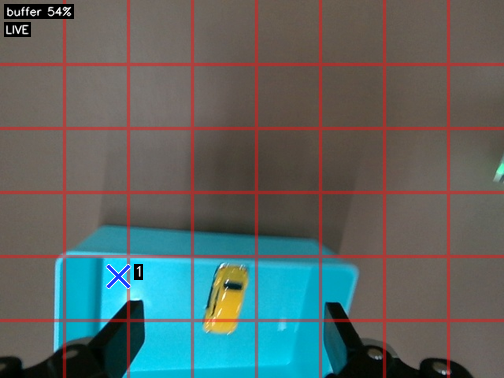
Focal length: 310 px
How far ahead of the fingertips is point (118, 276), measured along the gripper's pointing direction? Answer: Estimated 228mm.
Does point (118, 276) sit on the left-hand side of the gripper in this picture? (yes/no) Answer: Yes
